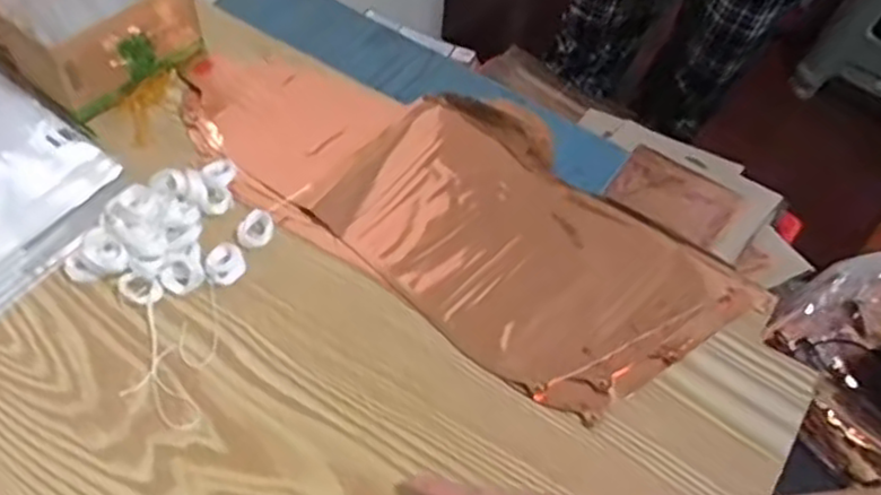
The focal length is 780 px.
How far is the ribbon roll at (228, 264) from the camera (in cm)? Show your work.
Opposite edges: (225, 242), (225, 286)
Physical size ≈ 2.9 cm
Apparent size = 286 − 242 = 44 px
Distance from the camera = focal length × physical size ÷ apparent size = 780 × 2.9 ÷ 44 = 51.4 cm
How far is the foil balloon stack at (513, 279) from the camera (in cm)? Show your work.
Opposite edges: (376, 137), (673, 365)
Physical size ≈ 26.3 cm
Apparent size = √((673 − 376)² + (365 − 137)²) = 374 px
Distance from the camera = focal length × physical size ÷ apparent size = 780 × 26.3 ÷ 374 = 54.9 cm
